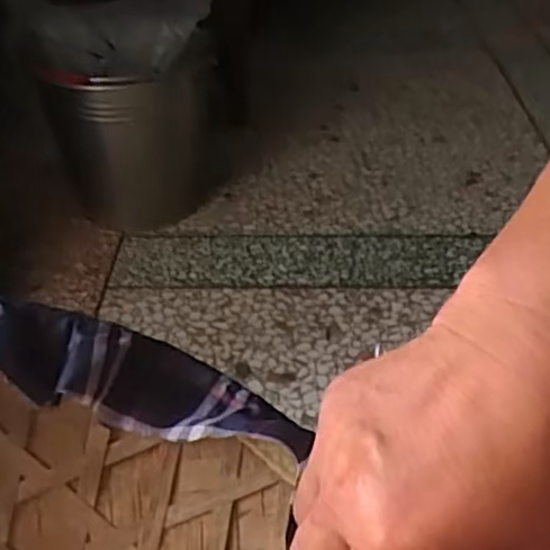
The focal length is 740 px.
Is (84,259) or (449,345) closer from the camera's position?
(449,345)

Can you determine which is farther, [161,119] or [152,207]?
[152,207]

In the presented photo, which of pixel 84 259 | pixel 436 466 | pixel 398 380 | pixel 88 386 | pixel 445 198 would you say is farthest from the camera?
pixel 445 198

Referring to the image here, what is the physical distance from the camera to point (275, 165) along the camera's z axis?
1.399m

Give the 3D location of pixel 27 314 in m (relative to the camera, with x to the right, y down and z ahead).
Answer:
(-0.107, 0.017, 0.314)

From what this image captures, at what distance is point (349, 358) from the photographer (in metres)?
1.048

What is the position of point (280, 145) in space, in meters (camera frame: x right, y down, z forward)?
(0.010, -0.248, 1.429)

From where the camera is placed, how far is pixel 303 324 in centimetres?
109.2

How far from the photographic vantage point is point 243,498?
1.045 ft

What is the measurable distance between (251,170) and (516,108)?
2.247ft

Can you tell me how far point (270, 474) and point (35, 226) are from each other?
1054 millimetres

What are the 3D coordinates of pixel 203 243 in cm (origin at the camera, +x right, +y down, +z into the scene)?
(-12.2, -5.3, 124.5)

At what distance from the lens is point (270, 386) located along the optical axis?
981 millimetres

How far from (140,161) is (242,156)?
0.734 ft

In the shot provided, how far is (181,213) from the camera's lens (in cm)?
131.2

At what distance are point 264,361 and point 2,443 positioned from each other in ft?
2.330

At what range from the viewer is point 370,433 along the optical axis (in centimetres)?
23.5

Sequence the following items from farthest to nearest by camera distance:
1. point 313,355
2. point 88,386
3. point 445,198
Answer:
point 445,198 > point 313,355 > point 88,386

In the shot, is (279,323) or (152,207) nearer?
(279,323)

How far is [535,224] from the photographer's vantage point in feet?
0.838

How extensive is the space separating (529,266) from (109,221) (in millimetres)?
1112

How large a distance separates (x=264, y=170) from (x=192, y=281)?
322 millimetres

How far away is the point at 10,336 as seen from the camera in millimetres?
301
